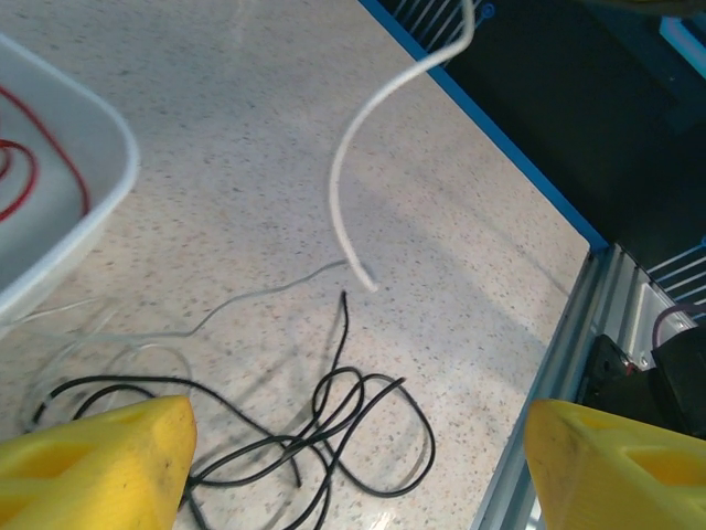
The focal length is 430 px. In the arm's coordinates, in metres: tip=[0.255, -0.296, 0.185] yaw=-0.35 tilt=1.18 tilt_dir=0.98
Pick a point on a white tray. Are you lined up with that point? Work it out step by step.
White tray: at (55, 225)
Spot straight below the gripper: (192, 508)
Error right in the image ≈ -0.111 m
Error up in the image ≈ 0.135 m
Image right, in the arm's axes = (cos(yaw), sin(yaw)) = (cos(-0.35), sin(-0.35)) = (0.939, -0.343)
Image up, in the arm's axes = (-sin(yaw), cos(yaw)) = (0.343, 0.939)
Move = error right * image right + error up * image up = -0.111 * (0.939, -0.343) + 0.135 * (0.343, 0.939) = (-0.058, 0.165) m
Target = tip + move = (0.255, -0.296) + (-0.058, 0.165) = (0.197, -0.131) m
Distance to move = sqrt((-0.058)^2 + 0.165^2) = 0.175 m
Lined up (within 0.02 m)? 0.175 >= 0.02, so no
